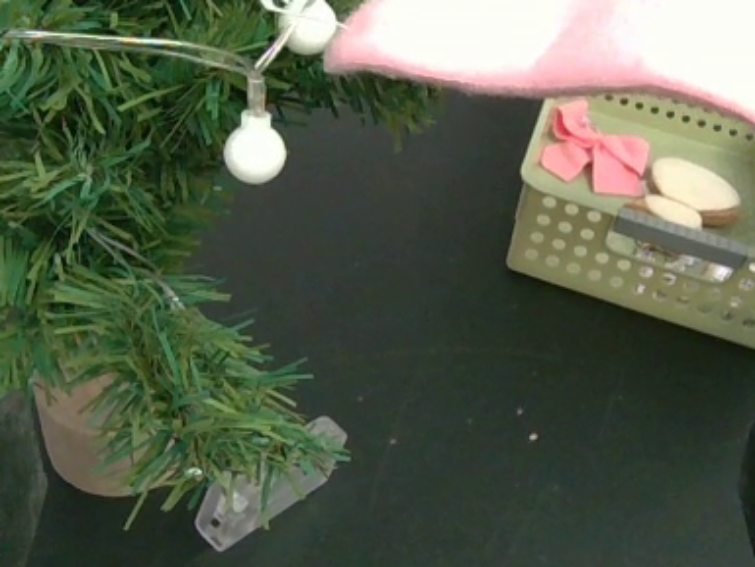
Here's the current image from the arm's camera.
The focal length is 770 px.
remaining end effector advance to the bulb seen at 253,148? (in mm) Digits only. Answer: 105
pointing at the ornament seen at 304,14: required horizontal and vertical move
(in mm) Answer: 25 left, 25 up
how far forward along the approach axis is the ornament seen at 304,14 relative to the finger tips
(in mm) Digits only. Answer: 125
